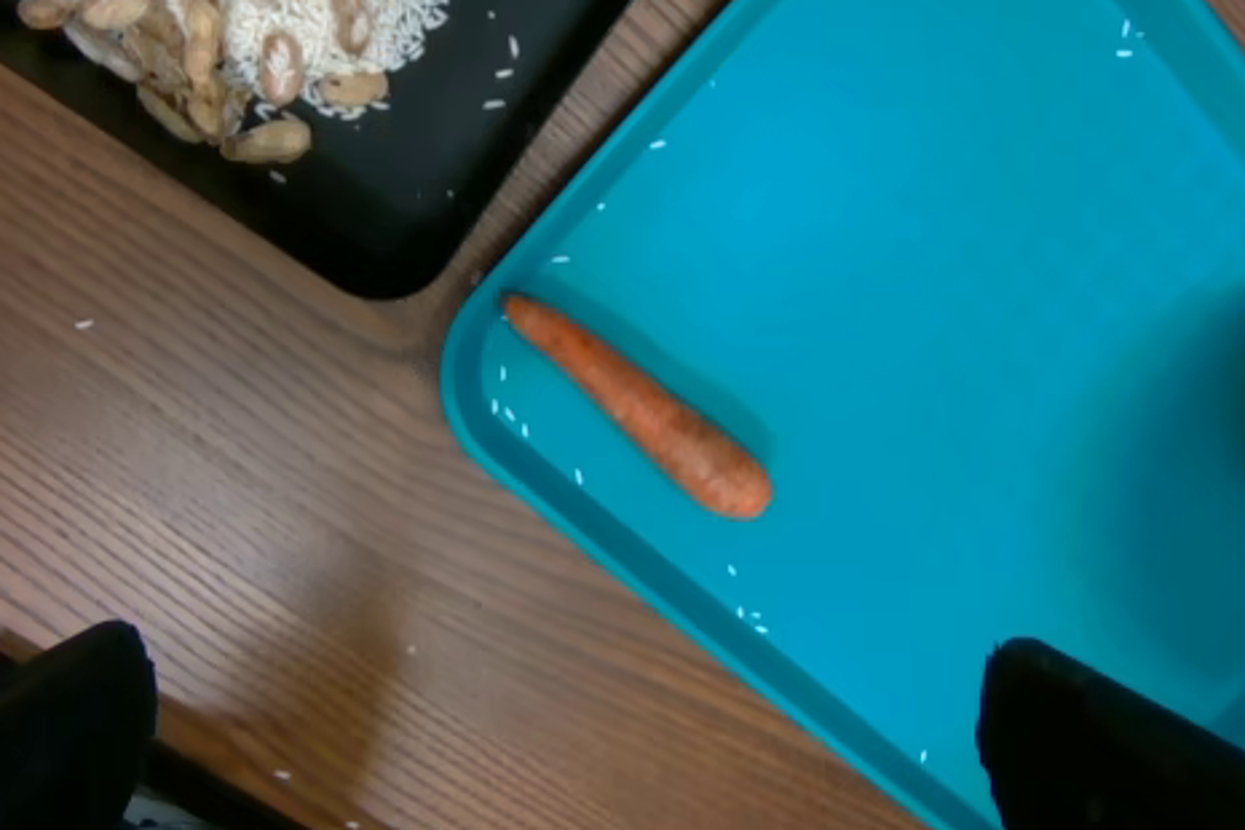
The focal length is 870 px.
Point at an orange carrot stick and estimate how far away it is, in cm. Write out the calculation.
Pixel: (689, 445)
Edges: (518, 295), (760, 510)
Size in pixels = sqrt((760 - 518)^2 + (510 - 295)^2) = 324 px
Actual size ≈ 12.2 cm
Distance from the camera = focal length * actual size / size in pixels = 870 * 12.2 / 324 = 32.8 cm
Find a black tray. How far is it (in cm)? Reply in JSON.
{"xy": [373, 210], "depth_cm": 31.3}
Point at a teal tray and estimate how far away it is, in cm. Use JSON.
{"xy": [962, 228], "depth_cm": 33.7}
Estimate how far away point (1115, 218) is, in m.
0.341
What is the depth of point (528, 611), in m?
0.364
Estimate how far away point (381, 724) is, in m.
0.370
